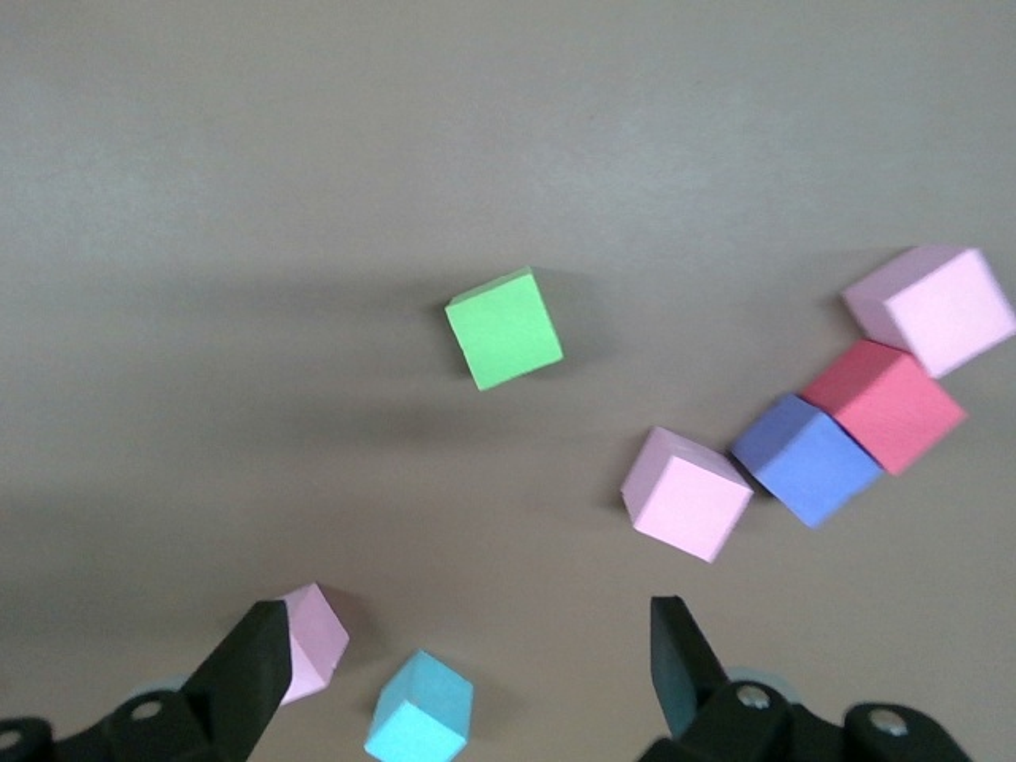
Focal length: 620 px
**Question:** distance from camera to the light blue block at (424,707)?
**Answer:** 18.6 inches.

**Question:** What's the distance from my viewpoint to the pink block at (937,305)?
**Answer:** 15.0 inches.

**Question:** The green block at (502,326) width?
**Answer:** 2.4 inches.

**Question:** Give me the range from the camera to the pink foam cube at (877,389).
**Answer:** 15.5 inches.

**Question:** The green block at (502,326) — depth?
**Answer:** 15.7 inches.

